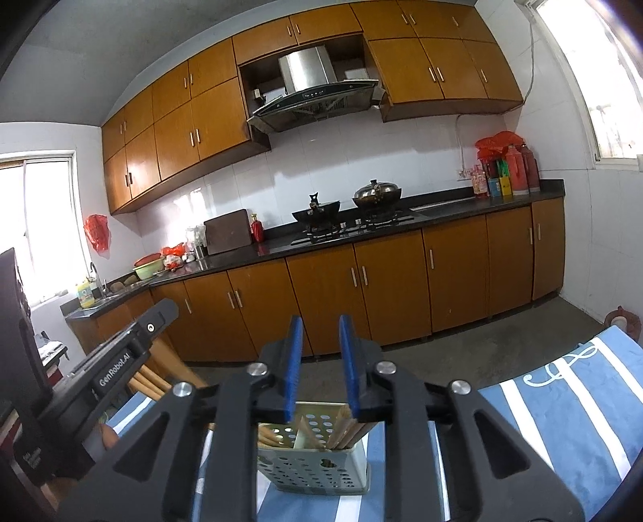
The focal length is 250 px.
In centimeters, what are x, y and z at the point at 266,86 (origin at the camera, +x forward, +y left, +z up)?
(158.7, 43.1, 141.4)

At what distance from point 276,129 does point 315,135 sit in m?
0.294

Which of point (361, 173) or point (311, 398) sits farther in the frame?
point (361, 173)

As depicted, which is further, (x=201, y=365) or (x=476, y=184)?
(x=201, y=365)

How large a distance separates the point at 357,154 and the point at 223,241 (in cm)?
123.8

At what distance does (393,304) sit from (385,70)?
57.24 inches

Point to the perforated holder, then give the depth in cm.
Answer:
[318,462], 18.0 cm

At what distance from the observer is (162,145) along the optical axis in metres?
1.447

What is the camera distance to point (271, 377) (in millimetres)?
77

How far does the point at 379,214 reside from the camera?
58.66 inches

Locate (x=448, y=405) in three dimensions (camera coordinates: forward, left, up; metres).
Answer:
(0.063, -0.042, -0.047)

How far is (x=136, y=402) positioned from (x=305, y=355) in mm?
1166

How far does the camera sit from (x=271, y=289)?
139.4 centimetres

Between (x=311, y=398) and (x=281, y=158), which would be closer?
(x=311, y=398)

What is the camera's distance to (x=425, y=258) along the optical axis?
124.8 cm

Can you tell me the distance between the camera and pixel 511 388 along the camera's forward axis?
279mm

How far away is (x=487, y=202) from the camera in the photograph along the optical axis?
4.179ft

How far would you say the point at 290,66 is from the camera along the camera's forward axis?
50.07 inches
